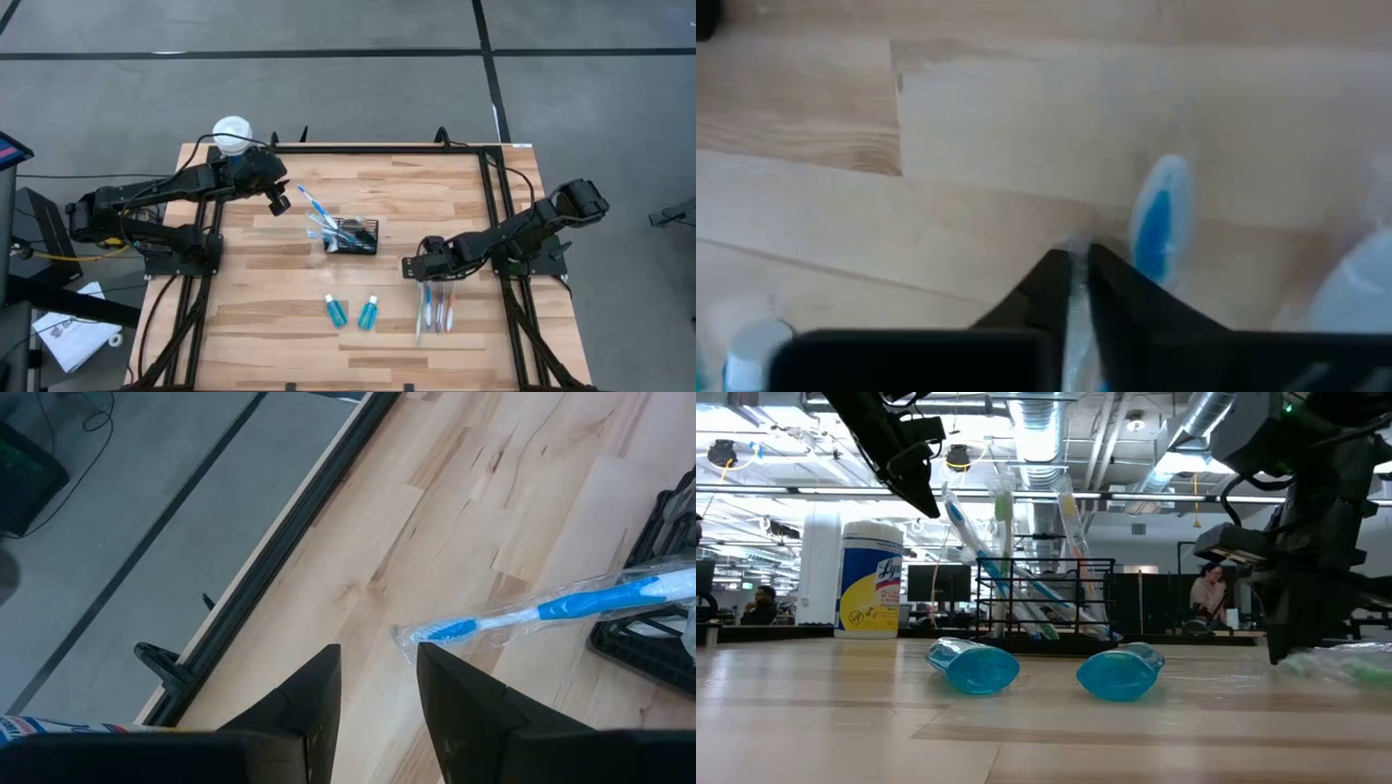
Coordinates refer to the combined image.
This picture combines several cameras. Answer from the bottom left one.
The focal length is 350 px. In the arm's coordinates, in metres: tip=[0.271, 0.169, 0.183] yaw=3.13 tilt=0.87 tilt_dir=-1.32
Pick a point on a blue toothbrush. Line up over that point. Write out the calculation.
Blue toothbrush: pixel (457, 627)
Going straight down, the gripper lands at: (438, 726)
Offset right in the picture: about 0.024 m
Offset up in the picture: about 0.025 m
Picture right, in the arm's axes = (cos(yaw), sin(yaw)) = (cos(3.13), sin(3.13)) = (-1.000, 0.012)
Picture up, in the arm's axes = (-sin(yaw), cos(yaw)) = (-0.012, -1.000)
Move = offset right * picture right + offset up * picture up = 0.024 * (-1.000, 0.012) + 0.025 * (-0.012, -1.000) = (-0.024, -0.025) m
New position = tip + move = (0.271, 0.169) + (-0.024, -0.025) = (0.247, 0.144) m
Distance to move = sqrt((-0.024)^2 + (-0.025)^2) = 0.035 m
Lined up before moving (within 0.02 m)? 0.035 >= 0.02, so no
